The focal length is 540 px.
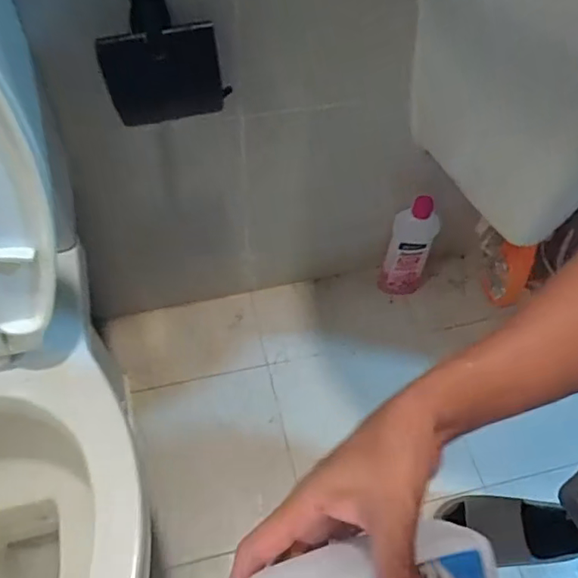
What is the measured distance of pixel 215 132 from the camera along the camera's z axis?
2.383ft

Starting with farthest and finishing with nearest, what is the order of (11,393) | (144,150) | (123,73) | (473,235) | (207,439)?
(473,235) > (207,439) > (144,150) > (123,73) > (11,393)

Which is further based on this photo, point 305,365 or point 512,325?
point 305,365

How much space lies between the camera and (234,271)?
3.396 feet

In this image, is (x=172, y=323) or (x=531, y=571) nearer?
(x=531, y=571)

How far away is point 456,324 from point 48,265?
782 mm

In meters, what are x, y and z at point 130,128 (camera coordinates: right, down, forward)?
(-0.198, -0.200, 0.696)

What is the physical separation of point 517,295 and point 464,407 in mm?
841

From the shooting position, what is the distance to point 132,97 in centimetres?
63.4

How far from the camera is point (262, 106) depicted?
0.70 metres

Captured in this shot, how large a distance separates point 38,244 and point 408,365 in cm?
71.3

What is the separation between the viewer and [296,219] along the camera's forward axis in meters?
0.95

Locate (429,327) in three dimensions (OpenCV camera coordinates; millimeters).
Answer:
(271, 76, 1046)

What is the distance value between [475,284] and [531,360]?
2.665ft

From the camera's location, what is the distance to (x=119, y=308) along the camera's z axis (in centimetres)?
103.8

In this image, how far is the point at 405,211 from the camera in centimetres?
95.8

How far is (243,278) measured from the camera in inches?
41.55

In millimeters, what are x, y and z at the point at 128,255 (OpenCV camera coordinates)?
(-274, -56, 939)

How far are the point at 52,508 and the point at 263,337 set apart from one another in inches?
18.09

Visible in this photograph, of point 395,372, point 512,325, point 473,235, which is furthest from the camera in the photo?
point 473,235

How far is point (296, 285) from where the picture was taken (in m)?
1.09

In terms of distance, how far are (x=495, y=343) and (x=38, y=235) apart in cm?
37.0

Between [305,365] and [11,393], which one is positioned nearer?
[11,393]
